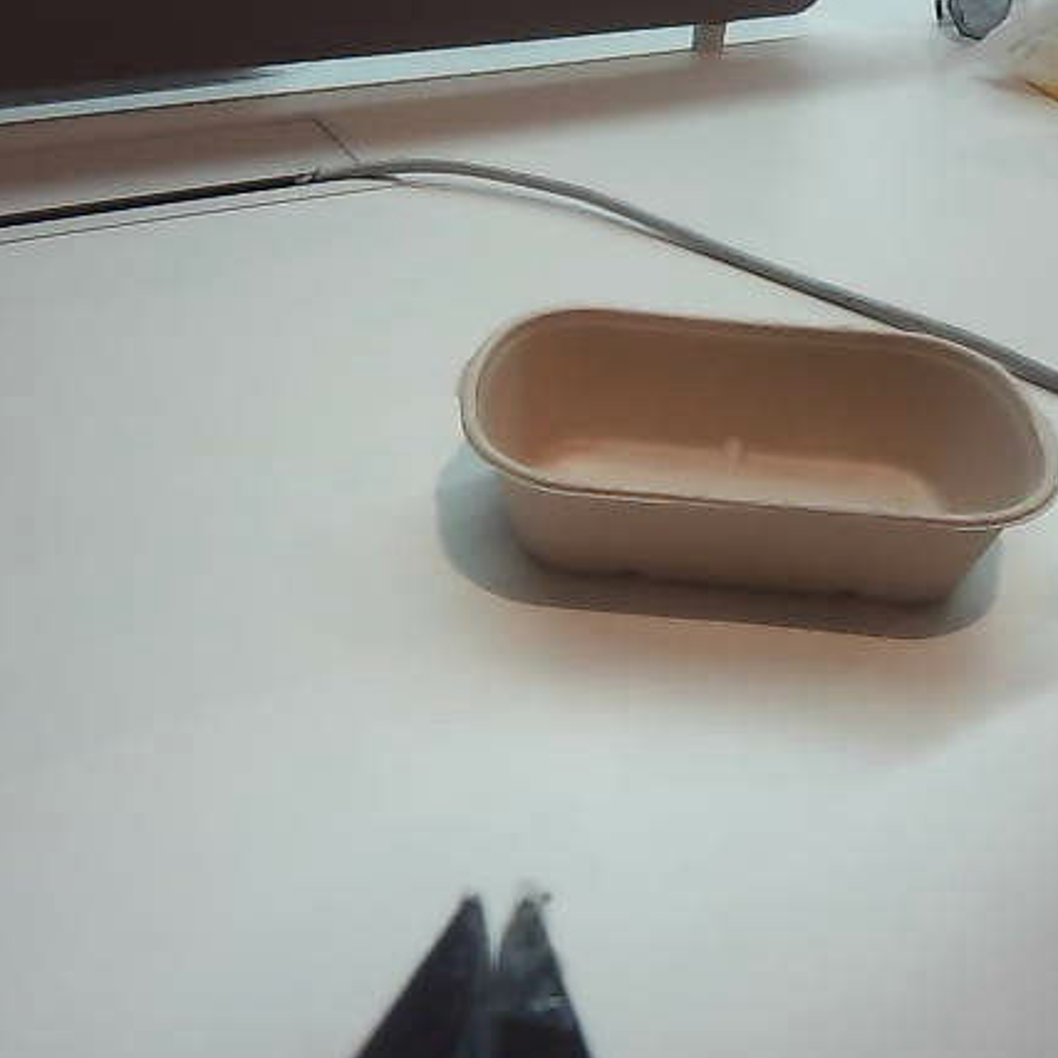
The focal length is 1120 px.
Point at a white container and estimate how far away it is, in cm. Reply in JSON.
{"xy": [665, 447], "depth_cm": 41.5}
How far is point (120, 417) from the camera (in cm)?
41.4
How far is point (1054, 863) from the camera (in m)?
0.289
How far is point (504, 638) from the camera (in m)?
0.339
